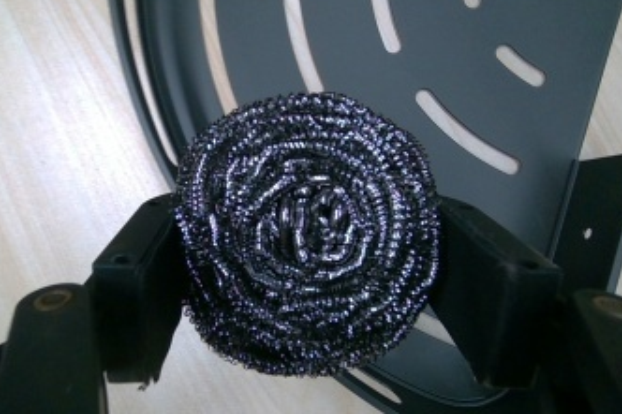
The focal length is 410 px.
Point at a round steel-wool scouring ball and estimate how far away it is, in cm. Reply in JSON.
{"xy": [306, 197], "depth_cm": 7.9}
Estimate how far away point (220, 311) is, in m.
0.08
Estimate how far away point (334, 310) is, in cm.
8.0
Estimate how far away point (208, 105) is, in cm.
19.2
